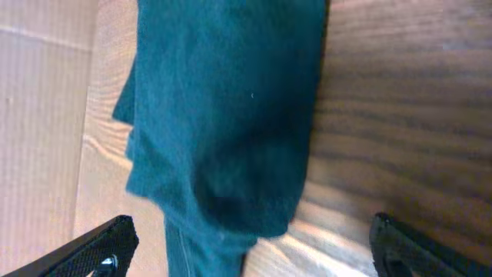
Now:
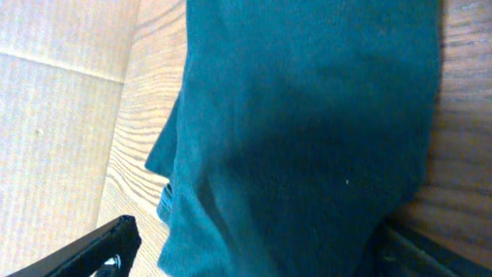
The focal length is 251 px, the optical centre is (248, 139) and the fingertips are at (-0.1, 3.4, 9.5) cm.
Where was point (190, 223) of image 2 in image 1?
[148, 151]
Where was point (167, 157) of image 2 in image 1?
[130, 106]
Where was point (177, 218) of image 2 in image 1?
[138, 151]
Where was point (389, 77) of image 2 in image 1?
[285, 14]
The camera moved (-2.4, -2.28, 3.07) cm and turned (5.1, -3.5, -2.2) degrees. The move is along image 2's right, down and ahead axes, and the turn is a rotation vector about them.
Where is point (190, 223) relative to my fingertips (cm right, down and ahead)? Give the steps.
Match in image 1: (148, 151)
Lens distortion: small
With the camera's turn undone = (148, 151) rotated by (-5.1, 3.5, 2.2) degrees = (164, 170)
Shift in y = 170 − 223 = -53 px
Pixels from centre = 170 − 139 = 31 px
Depth = (focal length × move down − pixels from centre × move ahead) ÷ shift = (251 × (-2.28) − 31 × 3.07) ÷ (-53) = (-572.28 − 95.17) ÷ (-53) = -667.45 ÷ (-53) = 12.6 cm
Right of the camera = (x − centre x) × depth ÷ focal length = (190 − 248) × 12.6 ÷ 251 = -2.9 cm
Down from the camera = (y − centre y) × depth ÷ focal length = (223 − 139) × 12.6 ÷ 251 = 4.2 cm
Offset = (right, down, depth) − fingertips = (-2.9, 4.2, 12.6) − (-0.1, 3.4, 9.5) = (-2.8, 0.8, 3.1) cm
Is that point where the fingertips would close? no
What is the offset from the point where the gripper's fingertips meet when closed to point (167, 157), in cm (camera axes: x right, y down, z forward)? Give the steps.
Match in image 1: (130, 106)
Lens distortion: small
With the camera's turn undone = (130, 106) rotated by (-5.1, 3.5, 2.2) degrees = (150, 125)
Shift in y = 125 − 157 = -32 px
Pixels from centre = 125 − 139 = -14 px
Depth = (focal length × move down − pixels from centre × move ahead) ÷ shift = (251 × (-2.28) − (-14) × 3.07) ÷ (-32) = (-572.28 − (-42.98)) ÷ (-32) = -529.3 ÷ (-32) = 16.5 cm
Right of the camera = (x − centre x) × depth ÷ focal length = (167 − 248) × 16.5 ÷ 251 = -5.3 cm
Down from the camera = (y − centre y) × depth ÷ focal length = (157 − 139) × 16.5 ÷ 251 = 1.2 cm
Offset = (right, down, depth) − fingertips = (-5.3, 1.2, 16.5) − (-0.1, 3.4, 9.5) = (-5.2, -2.2, 7.0) cm
Is that point where the fingertips would close? no
